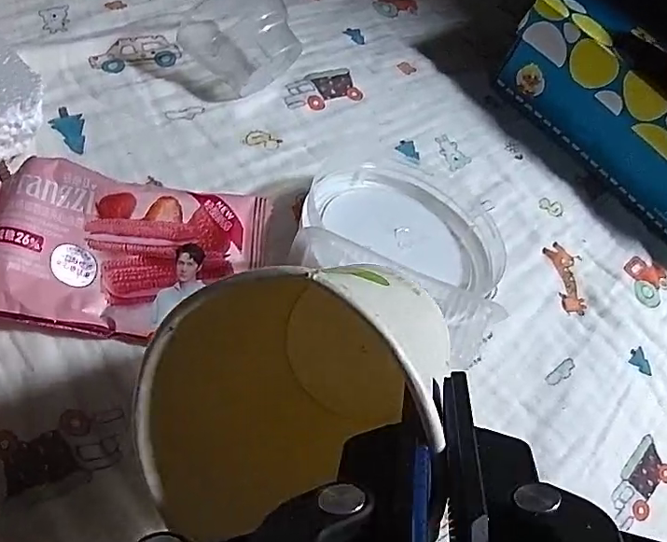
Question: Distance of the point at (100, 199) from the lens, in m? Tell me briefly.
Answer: From the viewpoint of this photo, the point at (100, 199) is 0.226 metres away.

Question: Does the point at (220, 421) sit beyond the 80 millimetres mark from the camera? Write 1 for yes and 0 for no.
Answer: 1

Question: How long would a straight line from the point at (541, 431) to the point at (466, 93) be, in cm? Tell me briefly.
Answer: Straight-line distance, the point at (541, 431) to the point at (466, 93): 24.4 centimetres.

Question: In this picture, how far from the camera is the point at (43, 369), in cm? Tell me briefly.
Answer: Looking through the camera, the point at (43, 369) is about 20.1 centimetres away.

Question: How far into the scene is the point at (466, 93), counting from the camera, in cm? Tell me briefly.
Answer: The distance from the camera to the point at (466, 93) is 38.8 centimetres.

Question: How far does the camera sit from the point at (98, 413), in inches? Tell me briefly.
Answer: In this image, the depth of the point at (98, 413) is roughly 7.9 inches.

